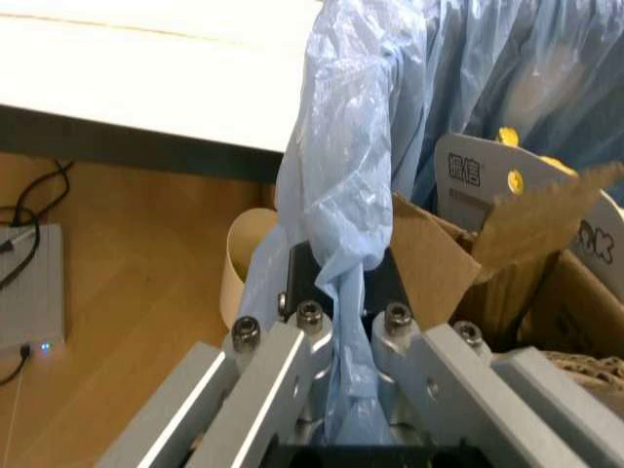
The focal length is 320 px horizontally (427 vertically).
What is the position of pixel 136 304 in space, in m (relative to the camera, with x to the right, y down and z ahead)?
(-0.496, 0.150, 0.906)

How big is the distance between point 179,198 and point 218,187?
0.149 meters

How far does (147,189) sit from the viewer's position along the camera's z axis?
109.3 centimetres

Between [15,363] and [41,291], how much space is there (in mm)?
132

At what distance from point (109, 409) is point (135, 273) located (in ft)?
0.974

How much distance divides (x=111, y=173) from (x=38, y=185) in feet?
0.644

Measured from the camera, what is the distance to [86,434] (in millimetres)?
731

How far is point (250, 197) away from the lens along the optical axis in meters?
1.253

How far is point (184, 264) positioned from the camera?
3.345 feet

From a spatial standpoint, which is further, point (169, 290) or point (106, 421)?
point (169, 290)

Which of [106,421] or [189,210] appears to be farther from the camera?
[189,210]

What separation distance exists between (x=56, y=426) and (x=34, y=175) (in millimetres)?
587

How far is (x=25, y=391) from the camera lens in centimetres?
72.3

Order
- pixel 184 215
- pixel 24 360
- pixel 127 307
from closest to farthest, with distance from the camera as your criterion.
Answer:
pixel 24 360, pixel 127 307, pixel 184 215

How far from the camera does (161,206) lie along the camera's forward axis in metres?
1.084

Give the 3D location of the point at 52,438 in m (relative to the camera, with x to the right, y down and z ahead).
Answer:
(-0.579, 0.343, 0.704)

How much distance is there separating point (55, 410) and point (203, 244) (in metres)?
0.509

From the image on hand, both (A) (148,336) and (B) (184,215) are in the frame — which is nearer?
(A) (148,336)

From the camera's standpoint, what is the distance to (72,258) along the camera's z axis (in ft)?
2.931

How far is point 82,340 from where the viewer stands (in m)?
0.813

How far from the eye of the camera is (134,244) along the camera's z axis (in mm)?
986

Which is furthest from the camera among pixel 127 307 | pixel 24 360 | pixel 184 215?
pixel 184 215

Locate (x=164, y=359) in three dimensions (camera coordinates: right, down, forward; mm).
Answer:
(-401, 257, 870)
